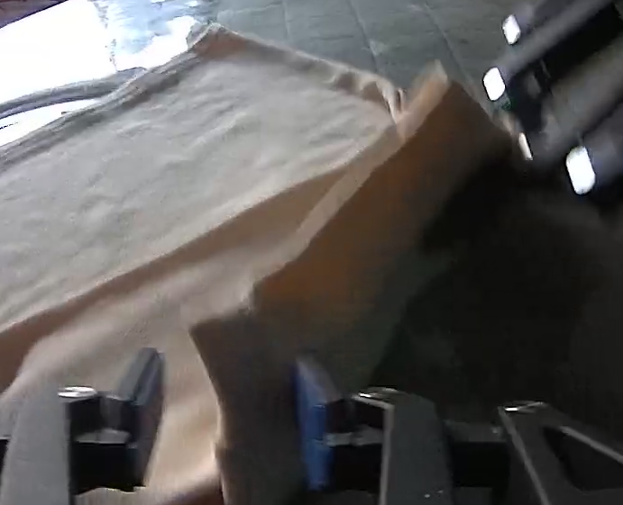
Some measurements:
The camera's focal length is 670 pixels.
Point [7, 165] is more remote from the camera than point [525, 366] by 0.149 m.
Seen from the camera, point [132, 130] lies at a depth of 0.383 m.
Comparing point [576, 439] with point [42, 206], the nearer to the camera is point [576, 439].
